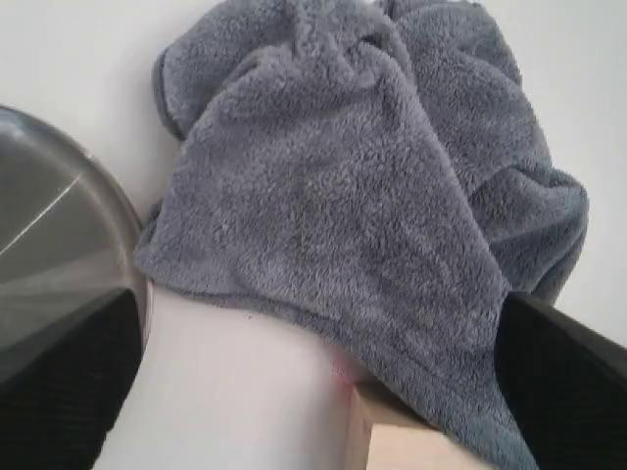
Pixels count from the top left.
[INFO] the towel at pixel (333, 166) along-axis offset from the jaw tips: 129 mm
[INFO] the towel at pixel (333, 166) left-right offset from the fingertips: 10 mm to the right
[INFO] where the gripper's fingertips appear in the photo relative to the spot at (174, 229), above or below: below
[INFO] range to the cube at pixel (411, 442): 241 mm
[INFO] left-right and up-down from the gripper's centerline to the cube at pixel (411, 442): 48 mm to the right, 115 mm down
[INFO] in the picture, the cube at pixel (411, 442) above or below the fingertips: below
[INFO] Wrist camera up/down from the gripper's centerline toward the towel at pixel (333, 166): up
